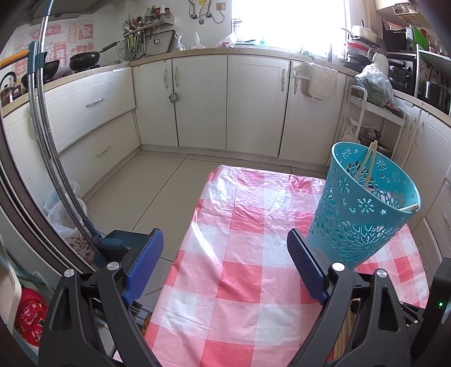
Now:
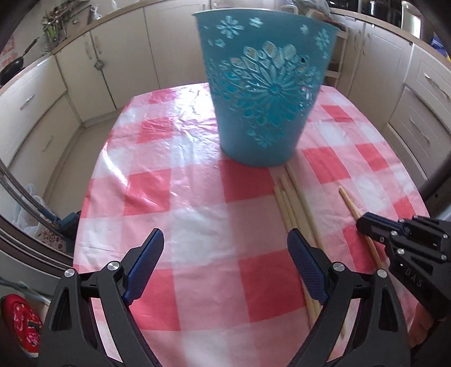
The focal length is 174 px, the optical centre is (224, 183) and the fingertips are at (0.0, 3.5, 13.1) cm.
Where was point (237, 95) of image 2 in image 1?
[342, 242]
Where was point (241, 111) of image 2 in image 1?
[339, 250]
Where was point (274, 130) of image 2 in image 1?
[351, 263]
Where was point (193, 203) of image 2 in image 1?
[278, 301]
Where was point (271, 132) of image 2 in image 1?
[349, 264]
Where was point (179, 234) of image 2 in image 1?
[263, 322]
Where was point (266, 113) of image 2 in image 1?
[353, 256]
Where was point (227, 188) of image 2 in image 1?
[303, 292]
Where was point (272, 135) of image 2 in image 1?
[349, 265]
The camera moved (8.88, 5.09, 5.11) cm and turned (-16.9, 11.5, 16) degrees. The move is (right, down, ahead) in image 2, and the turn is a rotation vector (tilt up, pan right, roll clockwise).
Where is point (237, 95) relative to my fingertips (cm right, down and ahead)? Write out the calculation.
Same point in image 1: (342, 242)
Lens distortion: too large to triangulate
Depth by eye: about 12.3 cm
Right of the camera: about 1.0 cm
Down from the camera: about -6.8 cm
From the fingertips = (right, down, depth) - fingertips = (1.0, -6.8, 12.3) - (0.0, 3.5, 13.1) = (1.0, -10.3, -0.8) cm
Is that point where the fingertips would close? no
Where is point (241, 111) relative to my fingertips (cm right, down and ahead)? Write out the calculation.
Same point in image 1: (339, 250)
Lens distortion: too large to triangulate
Depth by eye: about 13.5 cm
Right of the camera: about 1.5 cm
Down from the camera: about -6.0 cm
From the fingertips = (right, down, depth) - fingertips = (1.5, -6.0, 13.5) - (0.0, 3.5, 13.1) = (1.5, -9.5, 0.4) cm
Is that point where the fingertips would close? no
